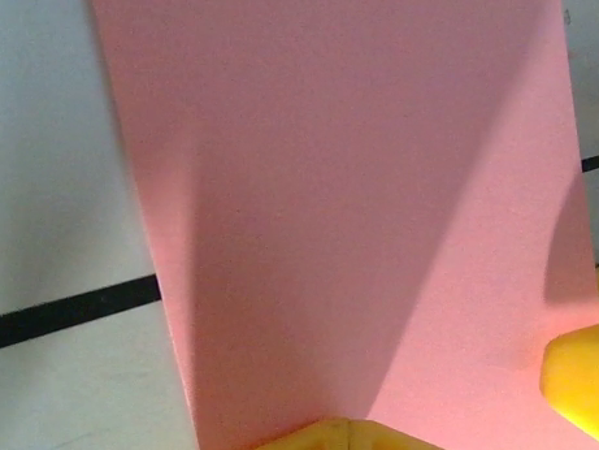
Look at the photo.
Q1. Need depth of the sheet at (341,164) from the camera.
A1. 9.1 centimeters

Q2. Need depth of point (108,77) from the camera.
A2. 6.8 centimeters

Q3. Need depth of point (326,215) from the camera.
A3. 8.9 centimeters

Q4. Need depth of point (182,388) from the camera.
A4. 7.7 centimeters

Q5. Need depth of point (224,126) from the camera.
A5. 7.8 centimeters

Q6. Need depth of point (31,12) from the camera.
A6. 6.3 centimeters

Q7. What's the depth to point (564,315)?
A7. 12.6 centimeters

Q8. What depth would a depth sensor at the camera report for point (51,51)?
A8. 6.4 centimeters

